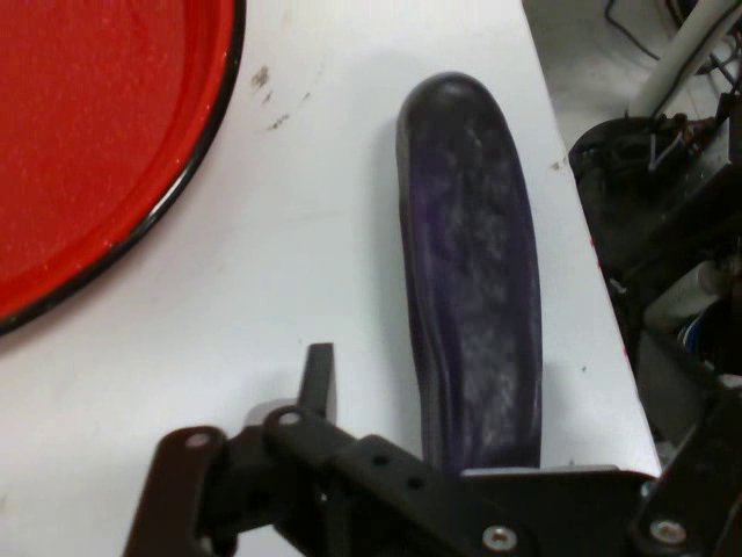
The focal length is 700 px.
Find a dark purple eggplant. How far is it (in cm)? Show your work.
Position in the image: (475, 290)
Edges: (406, 277), (537, 265)
Size in pixels = √((537 - 406)² + (277 - 265)²) = 132 px
Real size ≈ 4.4 cm
Depth = focal length × real size / size in pixels = 700 × 4.4 / 132 = 23.3 cm
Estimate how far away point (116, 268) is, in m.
0.258
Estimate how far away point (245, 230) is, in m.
0.266
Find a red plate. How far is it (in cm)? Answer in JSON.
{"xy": [70, 174], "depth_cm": 25.9}
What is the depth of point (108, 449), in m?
0.239
